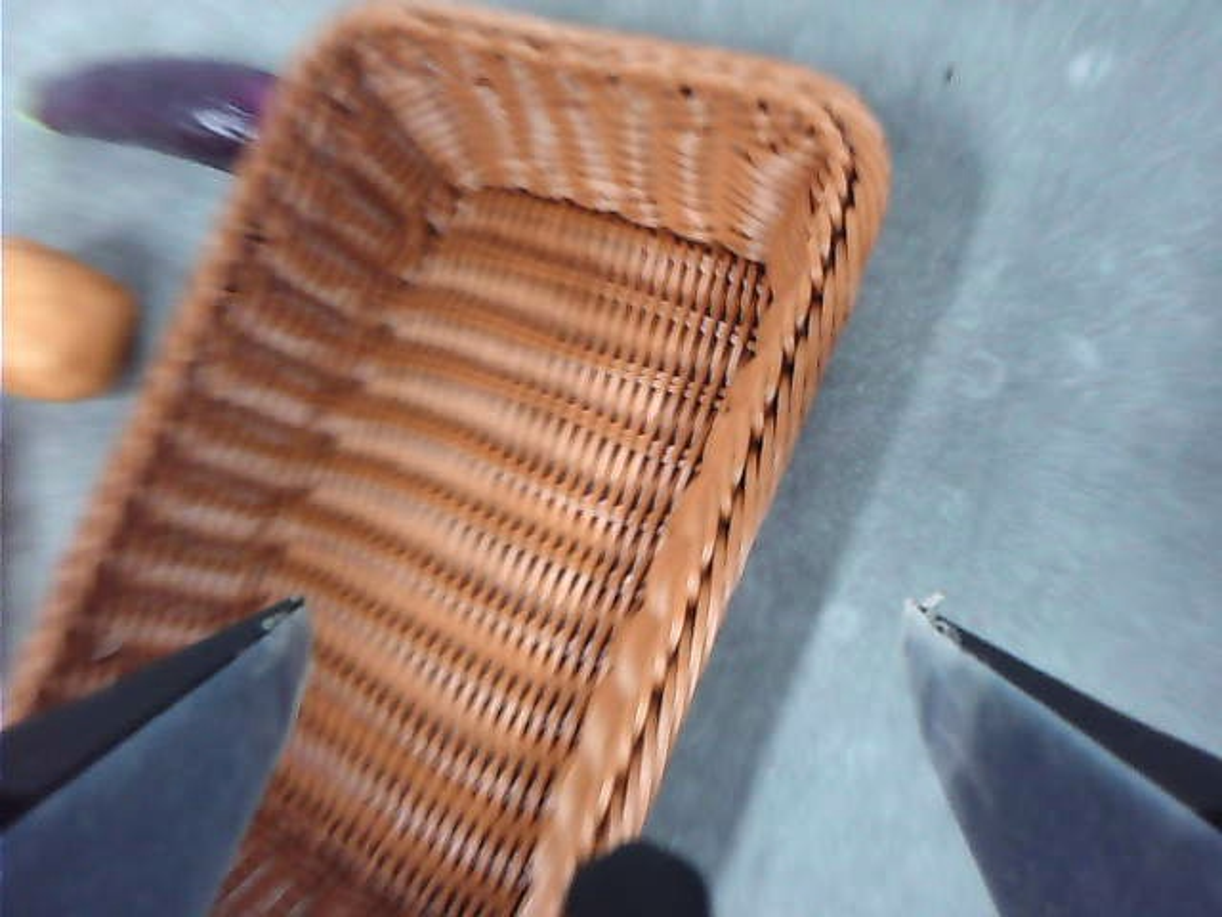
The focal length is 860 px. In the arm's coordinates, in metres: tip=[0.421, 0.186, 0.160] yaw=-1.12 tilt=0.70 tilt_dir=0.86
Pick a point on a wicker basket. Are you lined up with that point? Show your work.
Wicker basket: pixel (489, 367)
Where the gripper would land if it went straight down: (758, 653)
Gap right in the image ≈ -0.086 m
Gap up in the image ≈ 0.093 m
Image right, in the arm's axes = (cos(yaw), sin(yaw)) = (cos(-1.12), sin(-1.12)) = (0.436, -0.900)
Image up, in the arm's axes = (-sin(yaw), cos(yaw)) = (0.900, 0.436)
Move = gap right × image right + gap up × image up = -0.086 × (0.436, -0.900) + 0.093 × (0.900, 0.436) = (0.046, 0.118) m
Goal = tip + move = (0.421, 0.186) + (0.046, 0.118) = (0.467, 0.304) m
Distance to move = √(0.046² + 0.118²) = 0.127 m
Lined up (within 0.02 m)? 0.127 ≥ 0.02, so no
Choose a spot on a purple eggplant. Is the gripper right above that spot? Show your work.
Purple eggplant: pixel (180, 106)
Where the gripper would land if it went straight down: (758, 653)
Gap right in the image ≈ -0.207 m
Gap up in the image ≈ 0.200 m
Image right, in the arm's axes = (cos(yaw), sin(yaw)) = (cos(-1.12), sin(-1.12)) = (0.436, -0.900)
Image up, in the arm's axes = (-sin(yaw), cos(yaw)) = (0.900, 0.436)
Move = gap right × image right + gap up × image up = -0.207 × (0.436, -0.900) + 0.200 × (0.900, 0.436) = (0.090, 0.273) m
Goal = tip + move = (0.421, 0.186) + (0.090, 0.273) = (0.511, 0.459) m
Distance to move = √(0.090² + 0.273²) = 0.287 m
Lined up (within 0.02 m)? 0.287 ≥ 0.02, so no
